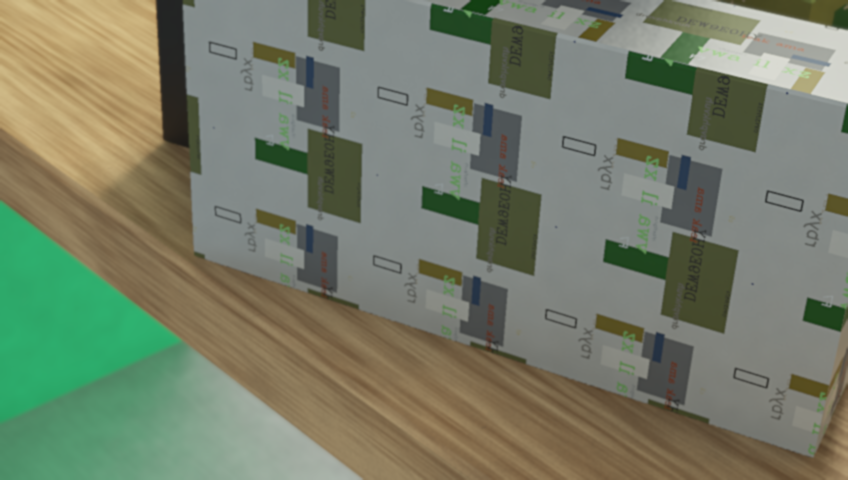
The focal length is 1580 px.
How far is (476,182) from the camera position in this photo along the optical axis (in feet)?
1.302

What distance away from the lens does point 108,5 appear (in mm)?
602

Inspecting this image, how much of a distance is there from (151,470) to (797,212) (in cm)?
128.5

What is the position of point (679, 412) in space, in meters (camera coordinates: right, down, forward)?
(0.065, 0.044, 0.401)

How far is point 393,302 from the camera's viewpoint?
1.405 feet

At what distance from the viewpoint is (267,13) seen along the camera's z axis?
40.2cm

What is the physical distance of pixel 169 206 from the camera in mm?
479

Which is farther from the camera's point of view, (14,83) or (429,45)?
(14,83)

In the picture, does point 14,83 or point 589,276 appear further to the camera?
point 14,83

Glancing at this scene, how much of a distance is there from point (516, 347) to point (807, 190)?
9.5cm

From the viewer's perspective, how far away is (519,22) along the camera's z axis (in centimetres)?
37.1

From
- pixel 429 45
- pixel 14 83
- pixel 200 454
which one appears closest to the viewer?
pixel 429 45

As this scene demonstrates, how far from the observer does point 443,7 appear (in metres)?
0.378

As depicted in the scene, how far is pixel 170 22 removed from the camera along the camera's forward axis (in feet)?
1.600

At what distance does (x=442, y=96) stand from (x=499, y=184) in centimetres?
2.6

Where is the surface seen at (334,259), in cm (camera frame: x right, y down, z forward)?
(-2.4, 0.5, 43.1)

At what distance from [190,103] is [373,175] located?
0.186 feet

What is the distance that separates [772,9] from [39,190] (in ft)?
0.865

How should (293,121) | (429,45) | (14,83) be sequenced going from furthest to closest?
(14,83) > (293,121) > (429,45)

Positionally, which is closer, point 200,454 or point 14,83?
point 14,83

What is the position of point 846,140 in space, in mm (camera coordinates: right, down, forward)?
(92, -22, 346)

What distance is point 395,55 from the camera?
15.36 inches

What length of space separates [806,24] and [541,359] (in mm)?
109
